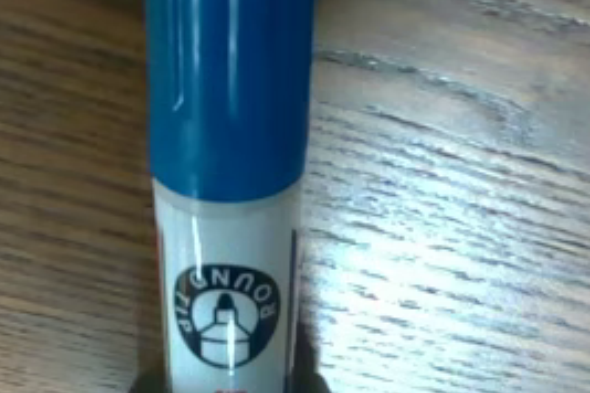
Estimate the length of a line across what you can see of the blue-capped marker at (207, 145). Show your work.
Physical size ≈ 1.5 cm
Edges: (149, 145), (306, 145)
Apparent size = 306 - 149 = 157 px
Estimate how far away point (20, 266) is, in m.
0.085
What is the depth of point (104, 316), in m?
0.089
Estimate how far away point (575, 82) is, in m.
0.076
